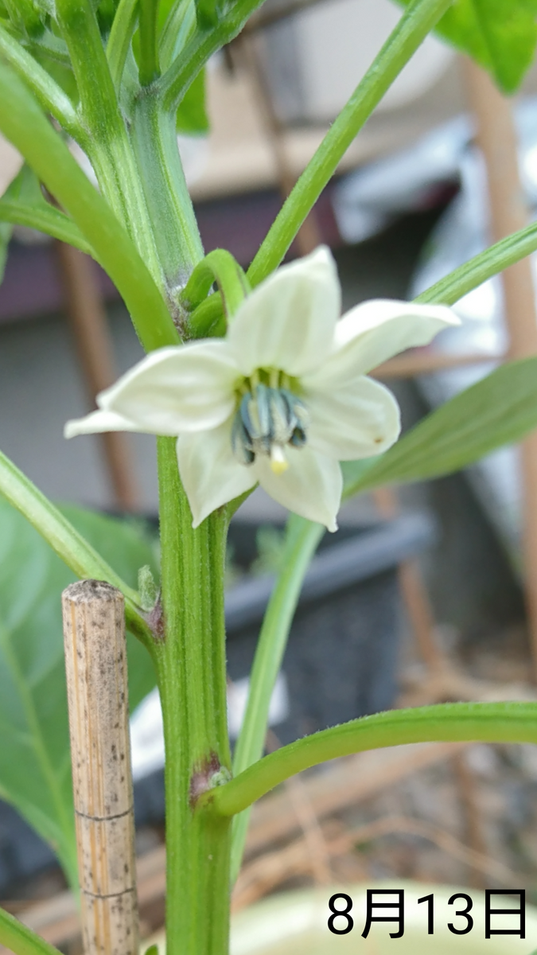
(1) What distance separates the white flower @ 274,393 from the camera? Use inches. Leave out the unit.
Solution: 3.8
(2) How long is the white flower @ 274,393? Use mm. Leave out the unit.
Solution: 31
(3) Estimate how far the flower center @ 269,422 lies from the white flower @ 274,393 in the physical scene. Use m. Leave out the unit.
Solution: 0.002
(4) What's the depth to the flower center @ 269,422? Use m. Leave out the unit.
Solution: 0.097
